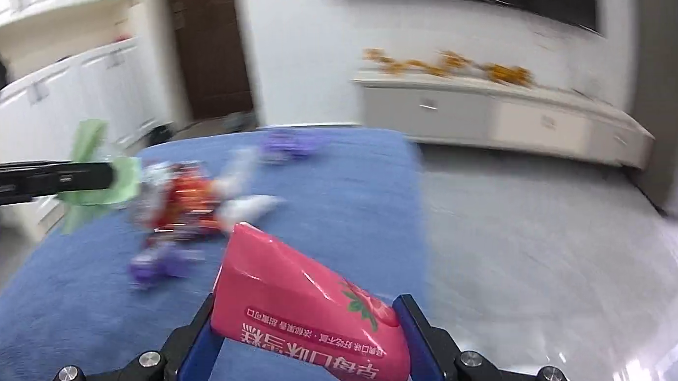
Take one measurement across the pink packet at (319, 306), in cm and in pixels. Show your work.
Real size ≈ 3.0 cm
Opposite edges: (296, 359), (335, 272)
Apparent size = √((335 - 296)² + (359 - 272)²) = 95 px
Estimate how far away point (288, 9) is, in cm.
127.3
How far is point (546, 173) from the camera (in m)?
1.19
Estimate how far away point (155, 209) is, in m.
0.30
